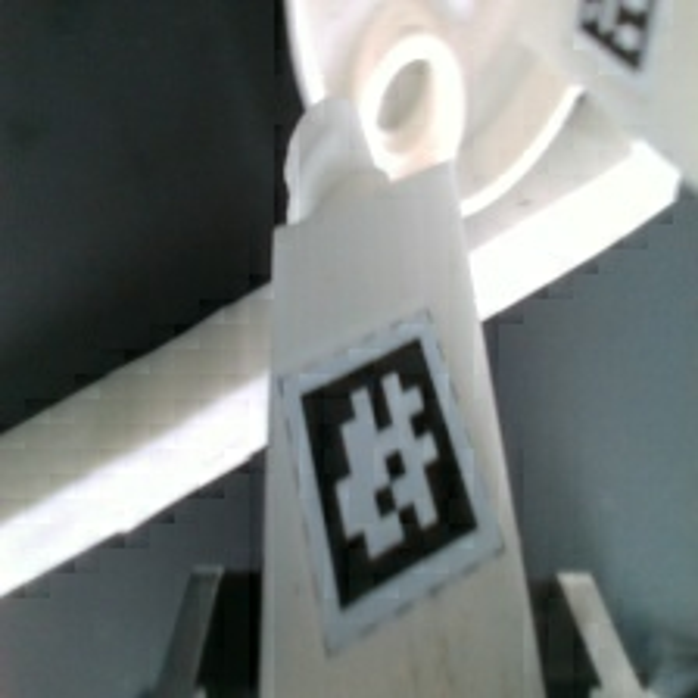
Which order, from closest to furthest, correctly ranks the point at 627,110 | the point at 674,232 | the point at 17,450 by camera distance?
the point at 627,110 → the point at 17,450 → the point at 674,232

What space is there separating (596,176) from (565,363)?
0.297 ft

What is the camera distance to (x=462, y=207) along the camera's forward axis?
168 millimetres

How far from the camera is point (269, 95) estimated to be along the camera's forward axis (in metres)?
0.17

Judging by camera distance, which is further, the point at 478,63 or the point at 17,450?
the point at 17,450

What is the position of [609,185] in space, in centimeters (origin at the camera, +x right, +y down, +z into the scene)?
(9.2, -3.2, 17.8)

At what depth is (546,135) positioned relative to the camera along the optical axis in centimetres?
16.4

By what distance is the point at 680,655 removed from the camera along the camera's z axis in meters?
0.43

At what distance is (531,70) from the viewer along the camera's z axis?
0.549ft

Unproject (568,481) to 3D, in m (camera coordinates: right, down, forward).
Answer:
(0.128, 0.046, 0.294)

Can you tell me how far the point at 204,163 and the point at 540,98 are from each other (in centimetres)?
11.7

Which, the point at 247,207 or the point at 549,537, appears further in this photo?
the point at 549,537

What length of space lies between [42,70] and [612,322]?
0.25m

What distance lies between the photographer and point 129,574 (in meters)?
0.24

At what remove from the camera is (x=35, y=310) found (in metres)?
0.18

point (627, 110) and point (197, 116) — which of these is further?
point (197, 116)

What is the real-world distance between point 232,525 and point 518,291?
151mm

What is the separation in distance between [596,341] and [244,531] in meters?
0.19

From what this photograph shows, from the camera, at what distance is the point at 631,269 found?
0.24 m

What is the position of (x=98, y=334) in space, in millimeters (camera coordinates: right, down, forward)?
(-99, -2, 192)

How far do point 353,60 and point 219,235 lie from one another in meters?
0.07

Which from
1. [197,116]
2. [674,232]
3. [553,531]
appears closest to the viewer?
[197,116]

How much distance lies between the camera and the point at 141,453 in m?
0.18
